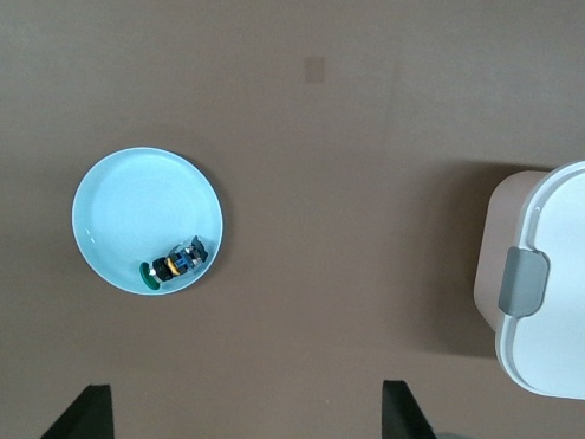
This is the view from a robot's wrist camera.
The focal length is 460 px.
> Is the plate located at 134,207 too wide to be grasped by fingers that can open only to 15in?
No.
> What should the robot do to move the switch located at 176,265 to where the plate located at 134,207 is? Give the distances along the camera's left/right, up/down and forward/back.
2.2in to the left, 2.8in up, 0.5in forward.
